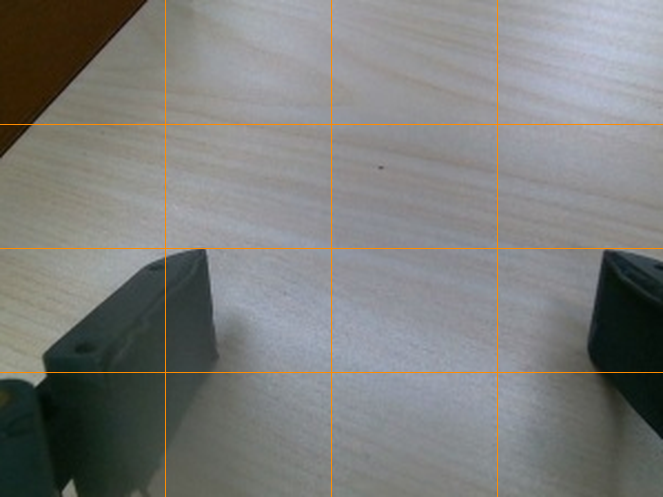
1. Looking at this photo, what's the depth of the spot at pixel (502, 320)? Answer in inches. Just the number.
4.2
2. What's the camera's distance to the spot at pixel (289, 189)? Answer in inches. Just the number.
5.1
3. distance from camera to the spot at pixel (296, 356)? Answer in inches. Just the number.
4.2
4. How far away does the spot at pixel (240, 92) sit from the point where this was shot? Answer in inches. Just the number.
5.8
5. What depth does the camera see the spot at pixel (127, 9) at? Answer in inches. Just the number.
6.6
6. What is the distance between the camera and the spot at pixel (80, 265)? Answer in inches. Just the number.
4.8
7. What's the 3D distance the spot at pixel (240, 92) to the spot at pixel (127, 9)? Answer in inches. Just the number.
2.3
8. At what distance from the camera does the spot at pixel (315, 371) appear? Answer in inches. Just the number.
4.1
